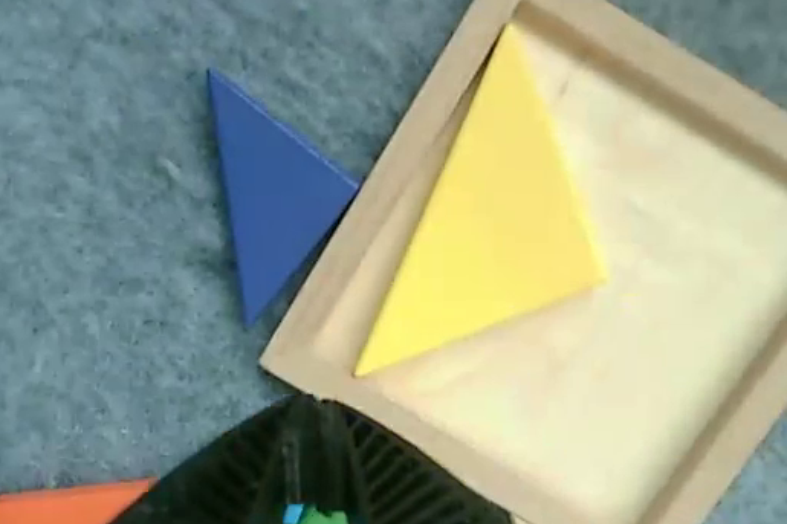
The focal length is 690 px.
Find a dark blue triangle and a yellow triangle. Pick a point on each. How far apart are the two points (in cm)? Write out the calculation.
Dark blue triangle: pixel (265, 193), depth ≈ 17.0 cm
Yellow triangle: pixel (489, 231), depth ≈ 16.9 cm
Gap across the image ≈ 5.6 cm
Depth gap = 17.0 − 16.9 = 0.1 cm
Total distance = √(gap across the image² + depth gap²) = √(5.6² + 0.1²) = 5.6 cm
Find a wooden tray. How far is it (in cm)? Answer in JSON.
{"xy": [382, 210], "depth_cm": 17.1}
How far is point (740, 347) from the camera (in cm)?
17.9
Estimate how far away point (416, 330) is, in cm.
17.3
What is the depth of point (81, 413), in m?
0.189
